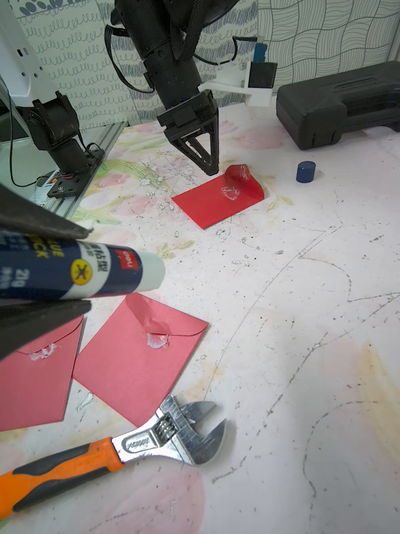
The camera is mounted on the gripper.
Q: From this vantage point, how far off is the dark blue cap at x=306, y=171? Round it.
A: 35 cm
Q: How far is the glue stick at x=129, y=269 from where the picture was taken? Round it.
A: 10 cm
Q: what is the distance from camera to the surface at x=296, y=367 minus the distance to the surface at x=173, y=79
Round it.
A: -7 cm
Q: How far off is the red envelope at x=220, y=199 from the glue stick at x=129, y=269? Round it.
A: 31 cm
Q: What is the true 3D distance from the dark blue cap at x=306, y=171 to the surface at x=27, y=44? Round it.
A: 49 cm
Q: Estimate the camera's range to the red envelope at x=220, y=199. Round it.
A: 38 cm
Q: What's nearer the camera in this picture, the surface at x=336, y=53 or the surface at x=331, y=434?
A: the surface at x=331, y=434
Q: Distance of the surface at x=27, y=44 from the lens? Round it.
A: 38 cm
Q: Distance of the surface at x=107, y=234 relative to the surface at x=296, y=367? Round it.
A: 32 cm
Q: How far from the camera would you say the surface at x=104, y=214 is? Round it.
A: 42 cm
